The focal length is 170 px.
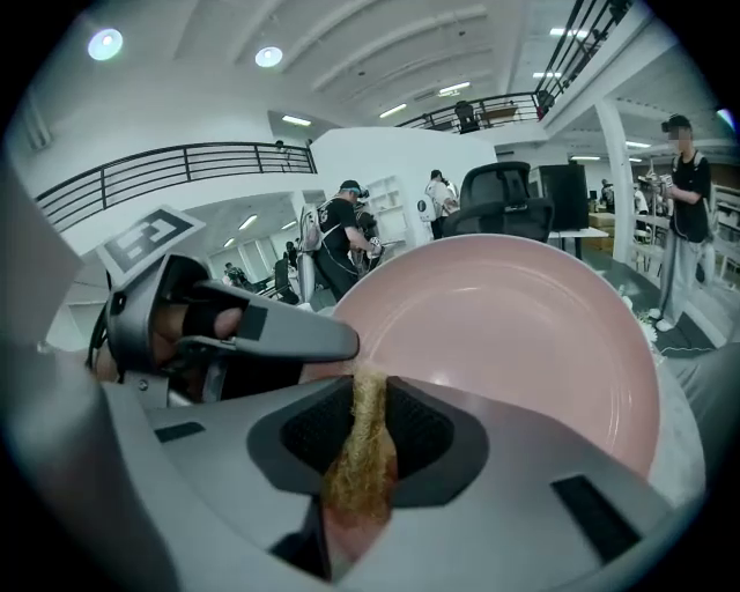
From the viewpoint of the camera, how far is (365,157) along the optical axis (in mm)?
3052

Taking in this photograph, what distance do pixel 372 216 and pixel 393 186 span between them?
0.759 metres

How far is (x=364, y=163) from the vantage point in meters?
3.120

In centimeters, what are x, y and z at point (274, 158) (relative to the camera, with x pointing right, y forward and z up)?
(-215.1, 304.8, 295.1)

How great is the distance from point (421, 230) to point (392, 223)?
61.8 centimetres

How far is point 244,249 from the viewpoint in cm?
419.8

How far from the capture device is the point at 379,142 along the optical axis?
280.9 centimetres

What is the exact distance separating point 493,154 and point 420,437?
376.4 centimetres

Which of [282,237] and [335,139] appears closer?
[335,139]

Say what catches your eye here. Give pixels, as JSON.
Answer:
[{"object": "yellow-brown sponge", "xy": [361, 457]}]

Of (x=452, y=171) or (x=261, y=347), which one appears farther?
(x=452, y=171)

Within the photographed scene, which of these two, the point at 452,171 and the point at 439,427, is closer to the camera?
the point at 439,427

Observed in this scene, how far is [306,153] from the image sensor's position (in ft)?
11.990

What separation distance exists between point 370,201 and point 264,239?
3.195 meters

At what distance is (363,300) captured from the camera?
0.467 ft

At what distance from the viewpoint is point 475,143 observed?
218.1 centimetres

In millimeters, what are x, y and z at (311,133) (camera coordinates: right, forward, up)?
(-1713, 3876, 4561)

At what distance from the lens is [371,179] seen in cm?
322.1
